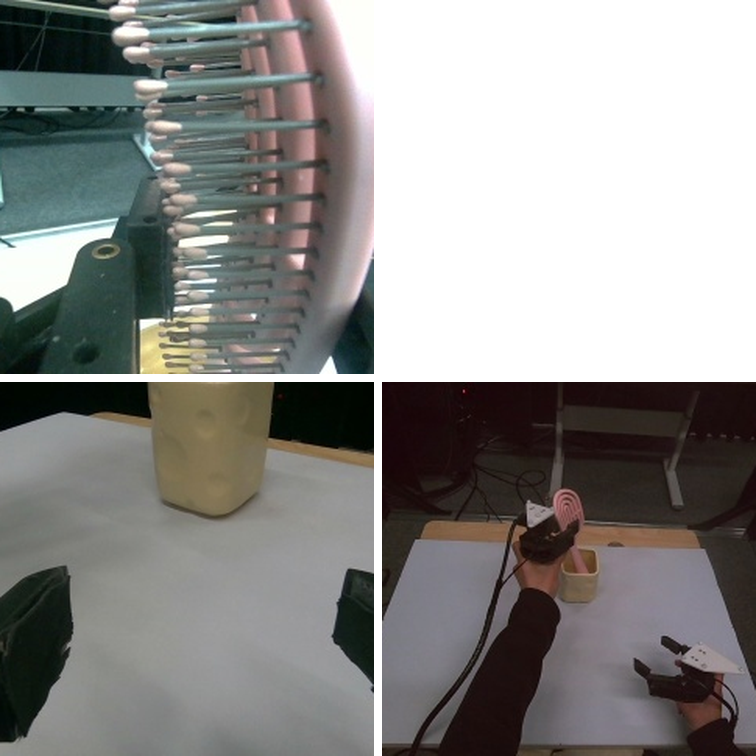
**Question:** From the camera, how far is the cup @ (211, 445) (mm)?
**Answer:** The cup @ (211, 445) sits about 257 mm away.

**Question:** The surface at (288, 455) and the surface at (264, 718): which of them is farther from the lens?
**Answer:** I'd go with the surface at (288, 455).

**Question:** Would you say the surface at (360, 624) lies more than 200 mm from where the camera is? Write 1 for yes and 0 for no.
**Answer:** 0

